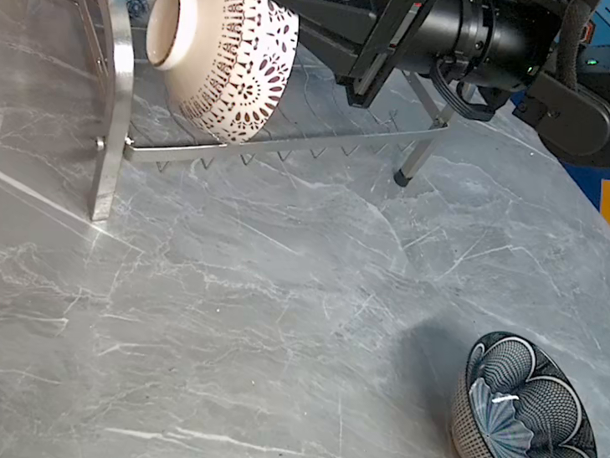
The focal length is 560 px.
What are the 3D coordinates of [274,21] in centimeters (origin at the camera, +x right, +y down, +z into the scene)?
(-1.8, -11.4, 32.0)

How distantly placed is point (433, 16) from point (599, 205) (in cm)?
60.9

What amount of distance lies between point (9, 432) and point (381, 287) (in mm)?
289

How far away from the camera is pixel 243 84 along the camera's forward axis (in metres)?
0.326

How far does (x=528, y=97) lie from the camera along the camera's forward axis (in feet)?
1.132

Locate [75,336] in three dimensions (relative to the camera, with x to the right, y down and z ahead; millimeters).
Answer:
(-138, 59, 344)

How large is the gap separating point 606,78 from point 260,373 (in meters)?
0.279

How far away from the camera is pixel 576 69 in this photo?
1.104 feet

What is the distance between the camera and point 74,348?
34.0 cm

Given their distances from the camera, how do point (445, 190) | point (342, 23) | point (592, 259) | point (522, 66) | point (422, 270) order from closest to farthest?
1. point (342, 23)
2. point (522, 66)
3. point (422, 270)
4. point (445, 190)
5. point (592, 259)

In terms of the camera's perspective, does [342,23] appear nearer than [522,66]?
Yes

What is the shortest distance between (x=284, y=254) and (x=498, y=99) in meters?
0.196

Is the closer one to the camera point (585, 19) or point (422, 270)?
point (585, 19)

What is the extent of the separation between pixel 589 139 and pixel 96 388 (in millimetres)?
323

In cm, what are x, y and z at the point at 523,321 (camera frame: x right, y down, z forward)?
(21.1, 8.1, 54.9)

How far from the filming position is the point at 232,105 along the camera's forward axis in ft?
1.089

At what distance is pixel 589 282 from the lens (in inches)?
25.18

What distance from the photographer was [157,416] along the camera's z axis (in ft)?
1.123

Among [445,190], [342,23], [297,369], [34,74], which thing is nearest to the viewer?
[342,23]

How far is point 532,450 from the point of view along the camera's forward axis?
44.1 centimetres

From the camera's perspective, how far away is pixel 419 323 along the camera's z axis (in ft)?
1.589

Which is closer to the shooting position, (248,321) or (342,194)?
(248,321)

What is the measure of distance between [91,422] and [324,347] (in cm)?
16.9
